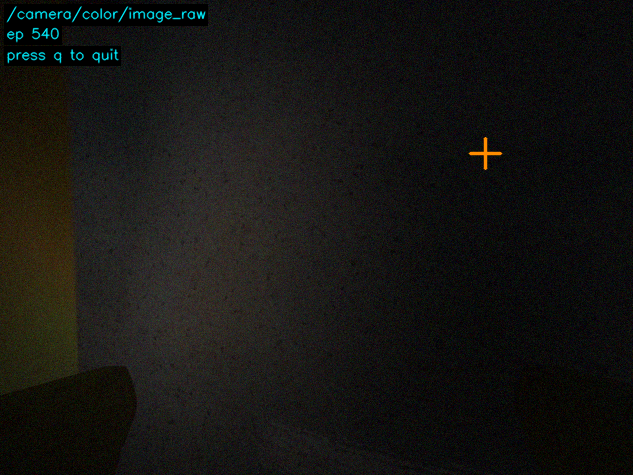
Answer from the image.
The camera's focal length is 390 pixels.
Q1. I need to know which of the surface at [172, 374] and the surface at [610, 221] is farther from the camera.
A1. the surface at [172, 374]

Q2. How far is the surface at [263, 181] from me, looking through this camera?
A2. 19.3 centimeters

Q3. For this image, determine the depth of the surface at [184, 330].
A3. 20.7 centimeters

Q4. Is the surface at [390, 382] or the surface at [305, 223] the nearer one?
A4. the surface at [390, 382]

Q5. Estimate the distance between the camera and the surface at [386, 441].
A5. 15.2 centimeters

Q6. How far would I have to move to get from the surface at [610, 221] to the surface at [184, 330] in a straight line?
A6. 19.4 centimeters

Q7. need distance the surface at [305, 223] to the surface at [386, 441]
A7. 9.7 centimeters

